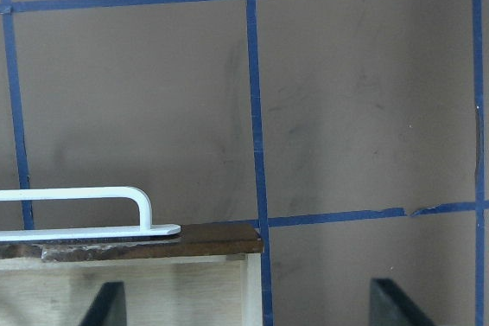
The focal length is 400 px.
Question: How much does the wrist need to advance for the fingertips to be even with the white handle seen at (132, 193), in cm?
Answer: Approx. 12.6 centimetres.

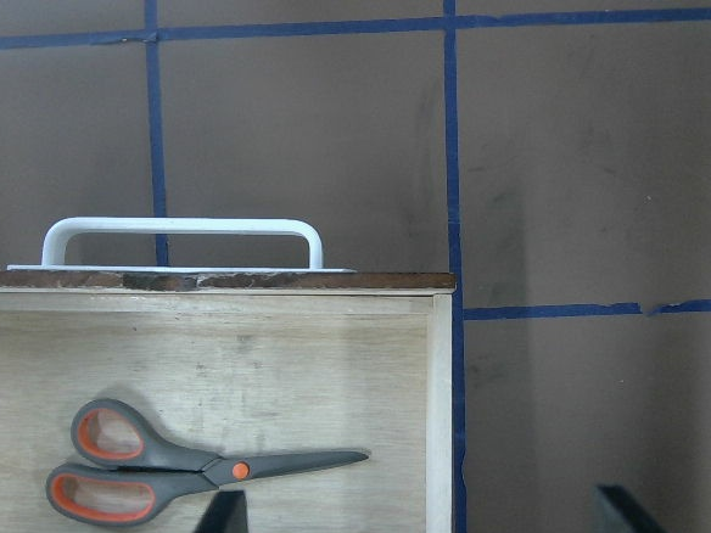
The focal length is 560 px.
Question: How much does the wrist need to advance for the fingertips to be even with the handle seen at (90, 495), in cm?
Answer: Approx. 19.5 centimetres.

